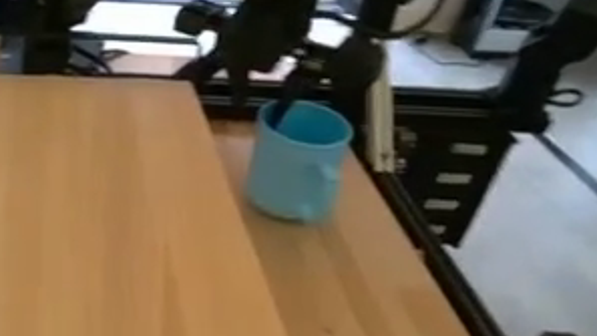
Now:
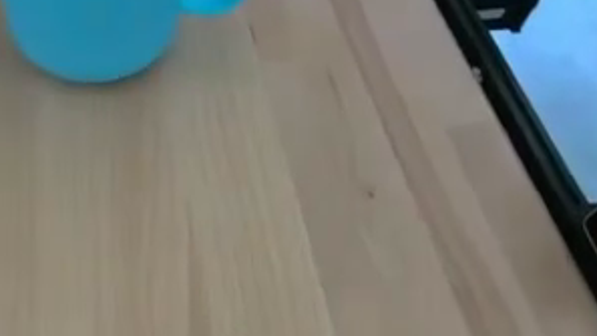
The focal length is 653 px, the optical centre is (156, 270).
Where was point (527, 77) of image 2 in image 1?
hidden
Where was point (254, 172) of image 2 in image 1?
[226, 253]
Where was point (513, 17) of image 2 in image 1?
[452, 233]
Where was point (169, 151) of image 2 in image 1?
[157, 233]
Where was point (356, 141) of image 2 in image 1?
[317, 293]
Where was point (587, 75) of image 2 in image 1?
[533, 316]
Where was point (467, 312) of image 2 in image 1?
out of view
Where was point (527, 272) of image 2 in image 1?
out of view
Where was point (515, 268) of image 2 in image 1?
out of view
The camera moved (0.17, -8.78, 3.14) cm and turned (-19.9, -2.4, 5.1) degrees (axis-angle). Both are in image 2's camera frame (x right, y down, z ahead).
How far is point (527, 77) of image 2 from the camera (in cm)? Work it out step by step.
Same point in image 1: hidden, so can't triangulate
Depth ≈ 170.5 cm
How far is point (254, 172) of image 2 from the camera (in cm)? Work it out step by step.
Same point in image 1: (226, 253)
Lens distortion: small
With the camera's turn undone = (226, 253) rotated by (19.9, 2.4, -5.1) degrees = (248, 5)
Shift in y = 5 − 172 = -167 px
Pixels from centre = 5 − 270 = -265 px
Depth = (focal length × move down − pixels from centre × move ahead) ÷ shift = (653 × (-8.78) − (-265) × 3.14) ÷ (-167) = (-5733.34 − (-832.1)) ÷ (-167) = -4901.24 ÷ (-167) = 29.3 cm
